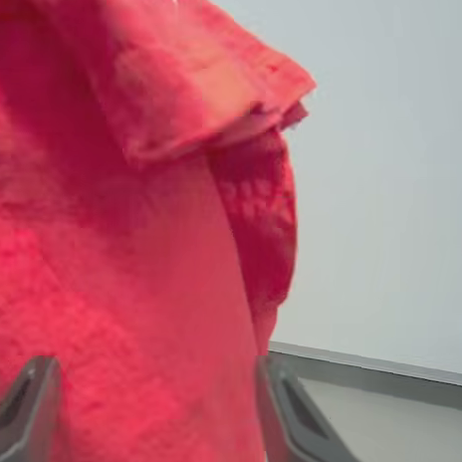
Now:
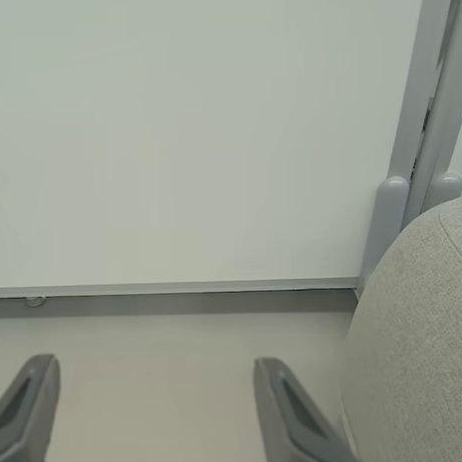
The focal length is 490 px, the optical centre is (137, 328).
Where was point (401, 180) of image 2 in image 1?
out of view
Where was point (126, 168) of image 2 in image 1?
[379, 240]
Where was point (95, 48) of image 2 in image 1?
[376, 117]
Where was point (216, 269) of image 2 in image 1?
[457, 362]
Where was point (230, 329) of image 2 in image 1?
[459, 431]
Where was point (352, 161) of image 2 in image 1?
out of view
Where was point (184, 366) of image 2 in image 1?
out of view
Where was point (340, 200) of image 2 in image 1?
out of view
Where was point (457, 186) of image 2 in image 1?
out of view
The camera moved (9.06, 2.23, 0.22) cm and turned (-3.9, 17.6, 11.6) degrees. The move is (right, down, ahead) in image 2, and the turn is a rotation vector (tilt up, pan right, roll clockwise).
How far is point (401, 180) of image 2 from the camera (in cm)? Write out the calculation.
Match in image 1: out of view, so can't triangulate
Depth by eye ≈ 63.5 cm
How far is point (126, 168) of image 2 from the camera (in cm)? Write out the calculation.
Match in image 1: (379, 240)
Lens distortion: small
Corrected for the turn = (379, 240) rotated by (3.9, -17.6, -11.6) degrees = (192, 185)
Parallax in x = 192 - 126 = 66 px
Pixels from centre = 192 - 137 = 55 px
Depth = (focal length × move right - pixels from centre × move ahead) / parallax = (490 × 9.06 - 55 × 0.22) / 66 = (4439.4 - 12.1) / 66 = 4427.3 / 66 = 67.1 cm
